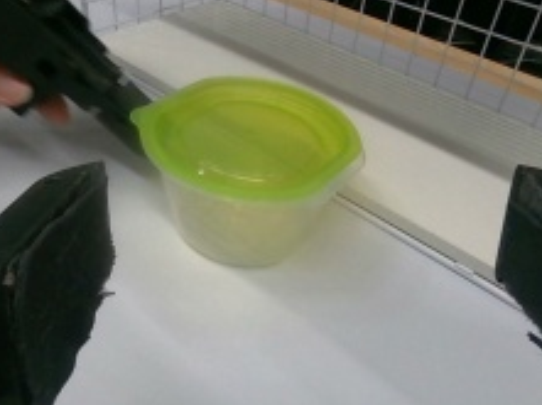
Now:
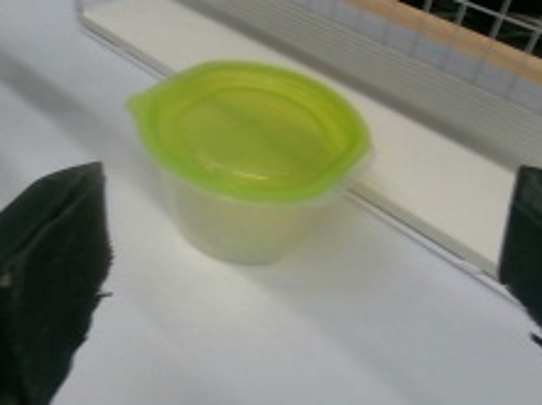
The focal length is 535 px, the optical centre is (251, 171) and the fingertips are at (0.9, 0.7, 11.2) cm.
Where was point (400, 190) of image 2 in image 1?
[396, 198]
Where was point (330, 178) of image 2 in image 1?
[322, 180]
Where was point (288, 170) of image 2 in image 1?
[282, 174]
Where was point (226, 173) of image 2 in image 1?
[224, 176]
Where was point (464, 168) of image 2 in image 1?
[458, 176]
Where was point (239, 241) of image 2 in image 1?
[237, 244]
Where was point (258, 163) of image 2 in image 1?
[254, 168]
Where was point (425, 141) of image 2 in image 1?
[419, 151]
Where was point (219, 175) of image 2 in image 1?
[217, 179]
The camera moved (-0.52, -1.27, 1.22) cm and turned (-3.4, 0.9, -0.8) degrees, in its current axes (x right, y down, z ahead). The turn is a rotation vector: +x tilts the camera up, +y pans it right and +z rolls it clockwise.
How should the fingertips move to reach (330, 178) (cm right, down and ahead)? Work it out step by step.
Same point in image 1: (322, 180)
Lens distortion: small
Without the rotation = (322, 180) rotated by (3.4, -0.9, 0.8) degrees = (314, 149)
Shift in y = 149 − 178 = -29 px
Pixels from centre = 149 − 171 = -22 px
Depth = (focal length × move down − pixels from centre × move ahead) / shift = (535 × (-1.27) − (-22) × 1.22) / (-29) = (-679.45 − (-26.84)) / (-29) = -652.61 / (-29) = 22.5 cm
Right of the camera = (x − centre x) × depth / focal length = (330 − 251) × 22.5 / 535 = 3.3 cm
Down from the camera = (y − centre y) × depth / focal length = (178 − 171) × 22.5 / 535 = 0.3 cm
Offset = (right, down, depth) − fingertips = (3.3, 0.3, 22.5) − (0.9, 0.7, 11.2) = (2.4, -0.4, 11.3) cm
Between the fingers? no
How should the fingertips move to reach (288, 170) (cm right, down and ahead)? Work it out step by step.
Same point in image 1: (282, 174)
Lens distortion: small
Without the rotation = (282, 174) rotated by (3.4, -0.9, 0.8) degrees = (274, 143)
Shift in y = 143 − 170 = -27 px
Pixels from centre = 143 − 171 = -28 px
Depth = (focal length × move down − pixels from centre × move ahead) / shift = (535 × (-1.27) − (-28) × 1.22) / (-27) = (-679.45 − (-34.16)) / (-27) = -645.29 / (-27) = 23.9 cm
Right of the camera = (x − centre x) × depth / focal length = (288 − 251) × 23.9 / 535 = 1.7 cm
Down from the camera = (y − centre y) × depth / focal length = (170 − 171) × 23.9 / 535 = 0.0 cm
Offset = (right, down, depth) − fingertips = (1.7, 0.0, 23.9) − (0.9, 0.7, 11.2) = (0.8, -0.7, 12.7) cm
Between the fingers? no
